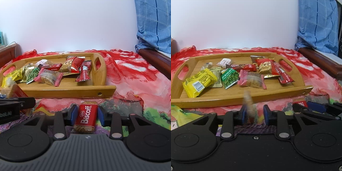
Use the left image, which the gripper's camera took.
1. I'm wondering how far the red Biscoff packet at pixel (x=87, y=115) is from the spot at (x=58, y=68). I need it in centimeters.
~19.7 cm
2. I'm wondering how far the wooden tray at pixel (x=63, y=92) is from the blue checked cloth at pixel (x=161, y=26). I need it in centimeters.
~74.0 cm
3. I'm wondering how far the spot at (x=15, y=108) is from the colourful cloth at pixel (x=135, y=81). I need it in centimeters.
~26.2 cm
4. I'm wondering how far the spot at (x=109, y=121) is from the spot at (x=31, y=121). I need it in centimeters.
~7.4 cm
